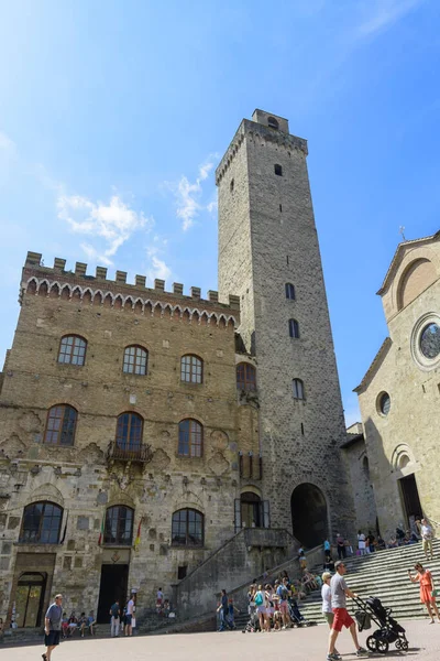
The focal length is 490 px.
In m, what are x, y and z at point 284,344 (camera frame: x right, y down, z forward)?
(3.86, 0.82, 29.20)

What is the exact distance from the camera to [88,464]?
69.8 ft

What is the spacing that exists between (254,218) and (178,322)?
10498 mm

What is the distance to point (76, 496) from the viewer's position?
67.3 ft

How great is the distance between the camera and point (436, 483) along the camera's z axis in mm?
19703

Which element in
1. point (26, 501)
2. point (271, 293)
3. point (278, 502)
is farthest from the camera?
point (271, 293)

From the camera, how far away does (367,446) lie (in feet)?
80.3

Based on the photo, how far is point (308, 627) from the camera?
14.1m

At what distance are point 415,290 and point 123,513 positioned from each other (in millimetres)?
16749

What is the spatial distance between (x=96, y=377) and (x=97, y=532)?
6929mm

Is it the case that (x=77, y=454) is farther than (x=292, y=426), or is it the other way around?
(x=292, y=426)

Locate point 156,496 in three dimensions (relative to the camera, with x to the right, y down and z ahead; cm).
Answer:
(-282, 738, 2172)

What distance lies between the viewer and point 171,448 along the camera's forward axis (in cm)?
2298

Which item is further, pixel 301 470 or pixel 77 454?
pixel 301 470

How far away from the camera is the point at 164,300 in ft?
87.2

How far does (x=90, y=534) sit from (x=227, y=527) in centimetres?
611

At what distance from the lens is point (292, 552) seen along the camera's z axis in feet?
70.9

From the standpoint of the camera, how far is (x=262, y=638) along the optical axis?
1231 cm

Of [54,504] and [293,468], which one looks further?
[293,468]

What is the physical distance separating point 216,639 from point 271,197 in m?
27.8

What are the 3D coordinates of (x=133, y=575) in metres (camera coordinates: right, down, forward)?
(-3.53, 10.02, 19.95)

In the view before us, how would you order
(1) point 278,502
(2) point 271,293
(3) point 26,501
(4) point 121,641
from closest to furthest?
1. (4) point 121,641
2. (3) point 26,501
3. (1) point 278,502
4. (2) point 271,293

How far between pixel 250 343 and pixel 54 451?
12807mm
